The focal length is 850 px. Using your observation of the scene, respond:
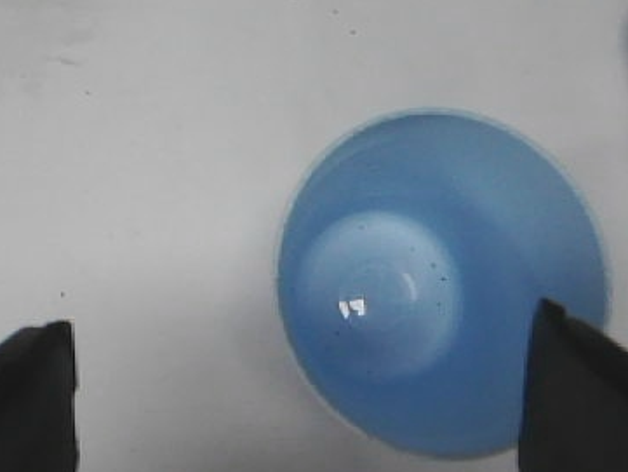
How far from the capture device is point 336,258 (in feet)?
0.882

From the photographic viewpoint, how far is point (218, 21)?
279 mm

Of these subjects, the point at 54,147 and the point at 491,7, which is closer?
the point at 54,147

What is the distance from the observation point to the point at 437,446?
0.642ft

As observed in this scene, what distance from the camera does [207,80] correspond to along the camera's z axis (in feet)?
0.904

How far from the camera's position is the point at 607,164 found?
0.938ft

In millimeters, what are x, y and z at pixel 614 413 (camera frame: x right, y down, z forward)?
(32, 19, 92)

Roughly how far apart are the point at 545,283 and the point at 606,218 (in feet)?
0.238

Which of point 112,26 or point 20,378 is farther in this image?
point 112,26

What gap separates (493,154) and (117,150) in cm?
12.1

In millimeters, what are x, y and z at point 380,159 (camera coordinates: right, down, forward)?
(18, -21, 229)

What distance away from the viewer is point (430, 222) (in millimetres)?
261

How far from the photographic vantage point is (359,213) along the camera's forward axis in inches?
10.58

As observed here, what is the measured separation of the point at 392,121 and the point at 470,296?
7.5cm

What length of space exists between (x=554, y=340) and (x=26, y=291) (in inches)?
7.54

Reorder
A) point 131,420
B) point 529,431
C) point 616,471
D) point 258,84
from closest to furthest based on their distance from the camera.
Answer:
point 616,471 → point 529,431 → point 131,420 → point 258,84

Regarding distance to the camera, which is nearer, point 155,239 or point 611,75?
point 155,239

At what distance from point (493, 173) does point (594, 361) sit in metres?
0.126

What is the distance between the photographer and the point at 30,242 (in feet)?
0.859

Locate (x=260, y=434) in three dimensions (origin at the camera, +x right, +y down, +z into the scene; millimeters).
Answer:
(-16, 59, 260)

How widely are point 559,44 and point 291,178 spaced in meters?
0.104

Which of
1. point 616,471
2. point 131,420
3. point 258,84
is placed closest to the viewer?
point 616,471

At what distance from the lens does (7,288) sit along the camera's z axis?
259mm
